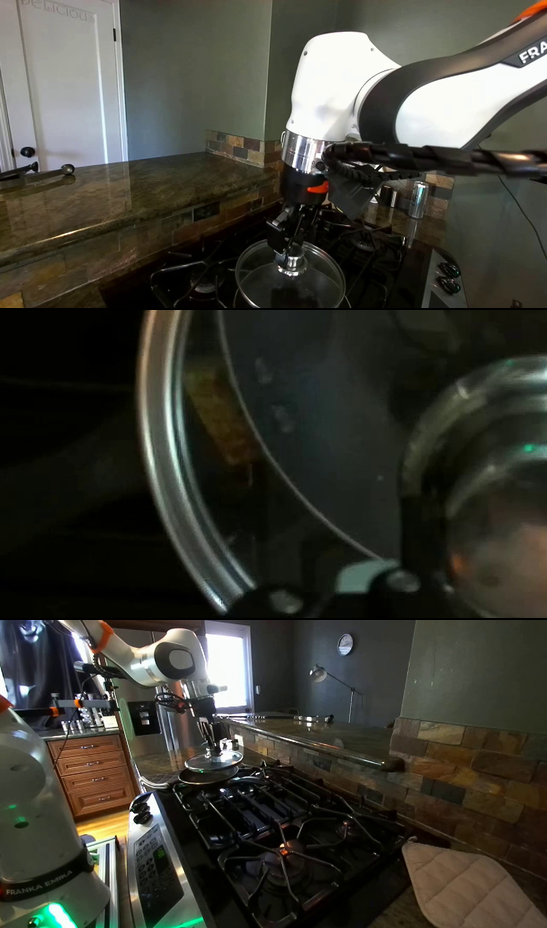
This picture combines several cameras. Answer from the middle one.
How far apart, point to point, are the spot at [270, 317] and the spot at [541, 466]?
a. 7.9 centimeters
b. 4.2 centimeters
a. 7.9 centimeters
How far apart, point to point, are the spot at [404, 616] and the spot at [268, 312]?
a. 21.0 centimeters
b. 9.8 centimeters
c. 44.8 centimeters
b. 9.8 centimeters
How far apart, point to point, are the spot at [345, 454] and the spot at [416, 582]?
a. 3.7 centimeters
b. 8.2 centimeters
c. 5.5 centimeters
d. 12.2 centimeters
b. 8.2 centimeters
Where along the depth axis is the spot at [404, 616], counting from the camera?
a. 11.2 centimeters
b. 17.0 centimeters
a. 11.2 centimeters
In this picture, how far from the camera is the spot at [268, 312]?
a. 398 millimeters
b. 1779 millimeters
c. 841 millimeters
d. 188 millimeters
d. 188 millimeters
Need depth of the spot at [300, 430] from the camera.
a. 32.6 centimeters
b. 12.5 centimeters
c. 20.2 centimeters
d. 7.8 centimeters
c. 20.2 centimeters
